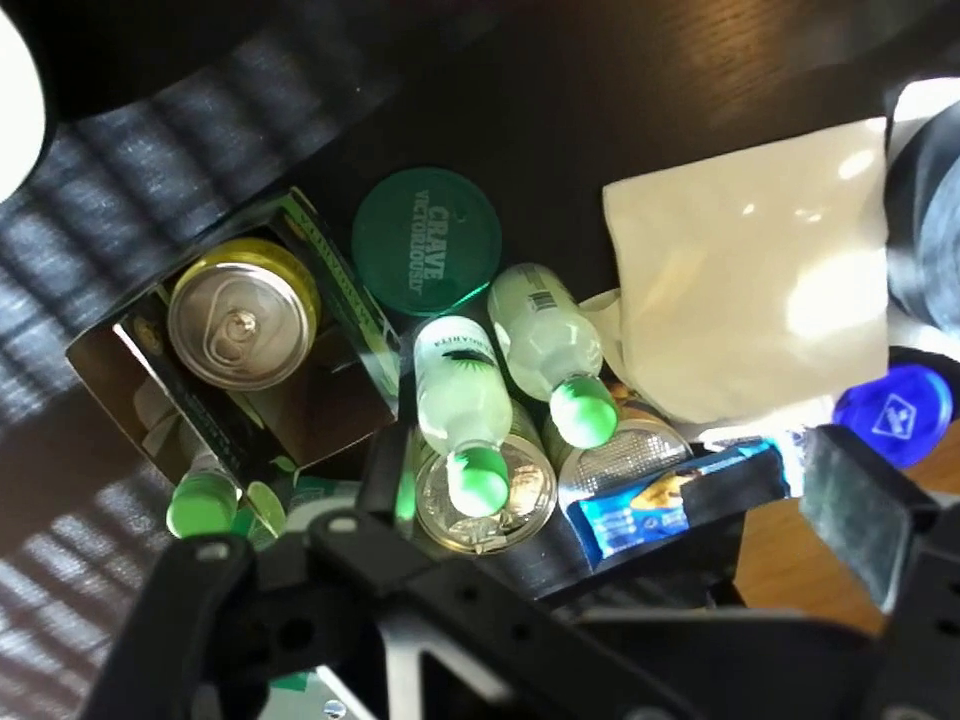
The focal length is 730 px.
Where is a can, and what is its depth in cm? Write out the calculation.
Pixel: (245, 293)
Endpoints: (190, 369), (299, 261)
Size in the image = sqrt((299 - 190)^2 + (369 - 261)^2) = 153 px
Physical size ≈ 6.1 cm
Distance from the camera = focal length * physical size / size in the image = 730 * 6.1 / 153 = 29.1 cm
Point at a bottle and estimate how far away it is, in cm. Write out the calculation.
Pixel: (547, 336)
Endpoints: (517, 384), (594, 327)
Size in the image = sqrt((594 - 517)^2 + (384 - 327)^2) = 96 px
Physical size ≈ 4.7 cm
Distance from the camera = focal length * physical size / size in the image = 730 * 4.7 / 96 = 35.7 cm
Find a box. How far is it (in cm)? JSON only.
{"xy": [272, 431], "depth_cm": 34.2}
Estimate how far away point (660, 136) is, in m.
0.42
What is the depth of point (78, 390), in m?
0.44
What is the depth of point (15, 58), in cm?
31.4
